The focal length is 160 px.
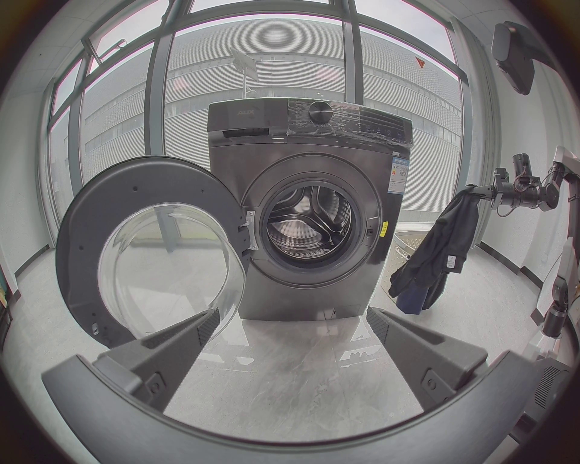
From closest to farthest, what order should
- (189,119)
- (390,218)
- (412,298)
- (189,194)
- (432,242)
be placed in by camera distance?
(189,194) → (432,242) → (390,218) → (412,298) → (189,119)

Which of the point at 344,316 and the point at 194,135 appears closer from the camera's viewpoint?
the point at 344,316

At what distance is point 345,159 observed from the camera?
0.385 metres

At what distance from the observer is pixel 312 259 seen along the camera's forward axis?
59.6 centimetres

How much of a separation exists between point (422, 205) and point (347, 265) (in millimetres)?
1440

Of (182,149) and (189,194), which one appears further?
(182,149)

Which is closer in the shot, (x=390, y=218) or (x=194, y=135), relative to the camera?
(x=390, y=218)

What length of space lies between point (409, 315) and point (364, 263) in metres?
0.505

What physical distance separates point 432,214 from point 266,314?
191.2 centimetres

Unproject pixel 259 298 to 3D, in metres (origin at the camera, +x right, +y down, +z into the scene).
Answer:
(-0.121, 0.265, 0.590)

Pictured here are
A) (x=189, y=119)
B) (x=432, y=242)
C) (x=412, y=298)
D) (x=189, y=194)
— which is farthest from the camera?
(x=189, y=119)

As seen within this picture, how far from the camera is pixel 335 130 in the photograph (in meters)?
0.346

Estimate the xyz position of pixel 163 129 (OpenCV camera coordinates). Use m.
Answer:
(-0.975, -0.791, 0.873)

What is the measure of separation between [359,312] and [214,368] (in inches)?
26.24

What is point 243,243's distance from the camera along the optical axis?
42.2 centimetres

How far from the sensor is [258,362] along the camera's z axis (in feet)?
1.602

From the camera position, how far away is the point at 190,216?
0.272m

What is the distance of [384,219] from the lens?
18.12 inches

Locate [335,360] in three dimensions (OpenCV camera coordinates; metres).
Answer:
(0.181, 0.510, 0.496)

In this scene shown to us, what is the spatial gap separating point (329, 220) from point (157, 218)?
0.697 metres

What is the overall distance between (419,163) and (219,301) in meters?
1.767

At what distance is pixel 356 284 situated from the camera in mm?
572

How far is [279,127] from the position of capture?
342 mm
